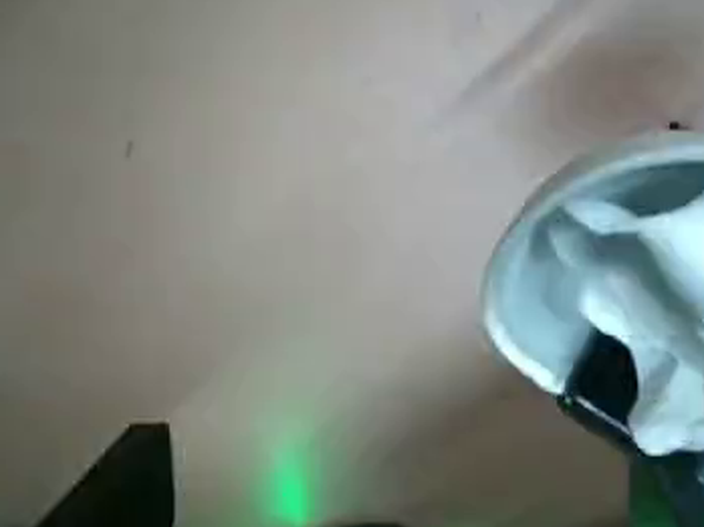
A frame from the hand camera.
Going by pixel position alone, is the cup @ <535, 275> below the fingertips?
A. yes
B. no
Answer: B
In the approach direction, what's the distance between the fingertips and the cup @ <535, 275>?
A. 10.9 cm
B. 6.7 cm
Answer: A
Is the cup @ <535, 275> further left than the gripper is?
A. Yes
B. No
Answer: B
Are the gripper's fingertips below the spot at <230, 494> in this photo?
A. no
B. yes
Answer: A
